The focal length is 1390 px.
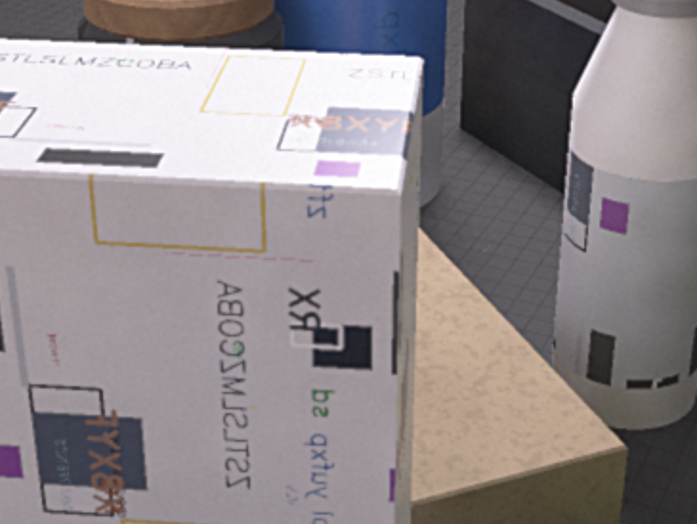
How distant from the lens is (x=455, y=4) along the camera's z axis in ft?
2.59

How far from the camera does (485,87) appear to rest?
61.1cm

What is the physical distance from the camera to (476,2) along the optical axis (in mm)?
601

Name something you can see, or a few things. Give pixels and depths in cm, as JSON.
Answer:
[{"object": "bottle", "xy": [646, 192], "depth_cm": 39.5}]

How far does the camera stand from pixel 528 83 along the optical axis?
0.58m

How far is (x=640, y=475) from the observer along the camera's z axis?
415 millimetres
